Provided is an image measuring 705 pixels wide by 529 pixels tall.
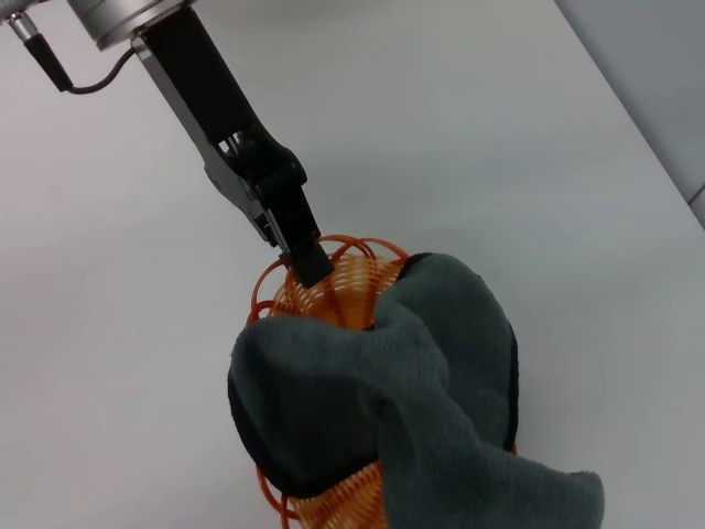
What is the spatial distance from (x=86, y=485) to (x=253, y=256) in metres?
0.191

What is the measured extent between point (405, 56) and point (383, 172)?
0.104 meters

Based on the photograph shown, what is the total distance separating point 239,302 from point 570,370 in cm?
23.6

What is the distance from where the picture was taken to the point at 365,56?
55.3cm

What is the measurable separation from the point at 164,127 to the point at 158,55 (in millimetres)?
268

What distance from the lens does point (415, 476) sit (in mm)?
233

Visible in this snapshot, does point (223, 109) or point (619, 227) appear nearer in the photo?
point (223, 109)

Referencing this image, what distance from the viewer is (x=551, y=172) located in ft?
1.700

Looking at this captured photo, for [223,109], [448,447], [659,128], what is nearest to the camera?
[448,447]

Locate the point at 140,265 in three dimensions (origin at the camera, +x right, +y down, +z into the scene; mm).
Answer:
(-140, 5, 497)

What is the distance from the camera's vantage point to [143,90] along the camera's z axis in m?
0.531

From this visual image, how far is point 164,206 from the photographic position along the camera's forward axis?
0.508m

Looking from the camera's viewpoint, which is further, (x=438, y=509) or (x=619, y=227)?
(x=619, y=227)

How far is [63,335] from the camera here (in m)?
0.485

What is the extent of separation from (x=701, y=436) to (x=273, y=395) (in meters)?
0.335

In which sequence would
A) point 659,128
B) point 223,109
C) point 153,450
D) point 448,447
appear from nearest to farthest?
1. point 448,447
2. point 223,109
3. point 153,450
4. point 659,128

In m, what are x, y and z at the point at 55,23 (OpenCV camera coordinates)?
(-0.221, -0.186, 0.548)

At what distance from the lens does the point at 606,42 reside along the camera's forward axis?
556 millimetres

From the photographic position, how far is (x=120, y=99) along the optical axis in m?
0.530

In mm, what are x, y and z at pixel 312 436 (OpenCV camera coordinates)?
(-9, 75, 287)

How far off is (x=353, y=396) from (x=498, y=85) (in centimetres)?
36.0

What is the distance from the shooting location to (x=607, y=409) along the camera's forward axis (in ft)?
1.543

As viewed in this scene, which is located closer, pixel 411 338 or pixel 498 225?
pixel 411 338
